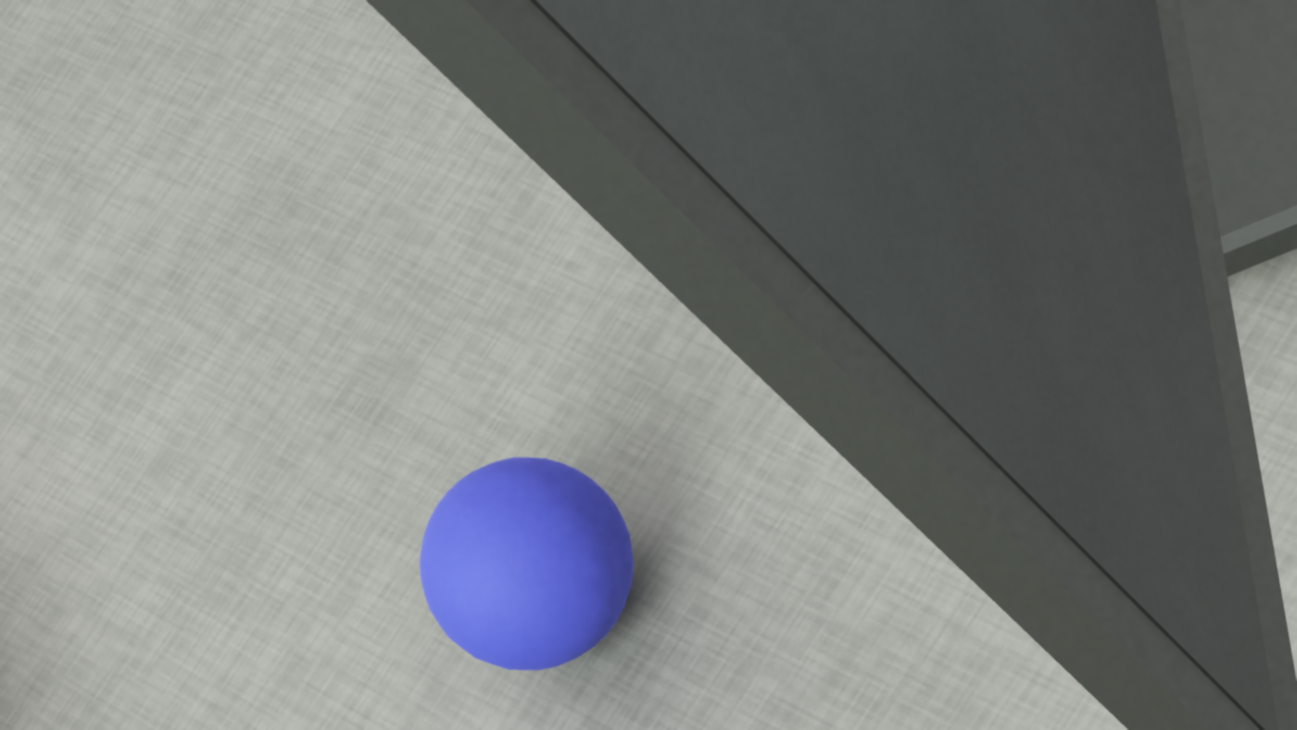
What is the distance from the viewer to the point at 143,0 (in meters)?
0.993

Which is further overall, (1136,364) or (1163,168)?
(1163,168)

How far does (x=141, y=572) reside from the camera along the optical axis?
2.973 ft

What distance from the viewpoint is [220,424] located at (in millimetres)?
915

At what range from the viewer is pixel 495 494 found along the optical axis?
81.3 cm

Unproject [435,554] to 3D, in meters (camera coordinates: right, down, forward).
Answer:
(-0.036, 0.032, 0.816)

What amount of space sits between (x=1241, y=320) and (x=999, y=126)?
0.203 meters

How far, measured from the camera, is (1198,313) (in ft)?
2.111

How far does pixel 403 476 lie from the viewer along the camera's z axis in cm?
88.1

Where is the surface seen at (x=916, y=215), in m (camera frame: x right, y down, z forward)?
(0.031, -0.018, 0.560)

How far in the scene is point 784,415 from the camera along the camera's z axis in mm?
837

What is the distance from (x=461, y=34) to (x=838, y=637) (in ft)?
1.130

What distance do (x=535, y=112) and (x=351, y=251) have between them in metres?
0.438

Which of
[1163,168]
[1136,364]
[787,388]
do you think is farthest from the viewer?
[1163,168]

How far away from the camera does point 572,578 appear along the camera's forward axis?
81.0 cm

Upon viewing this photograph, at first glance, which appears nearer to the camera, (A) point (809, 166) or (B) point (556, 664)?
(A) point (809, 166)

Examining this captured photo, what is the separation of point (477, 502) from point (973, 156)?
0.799ft

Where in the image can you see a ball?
(526, 563)
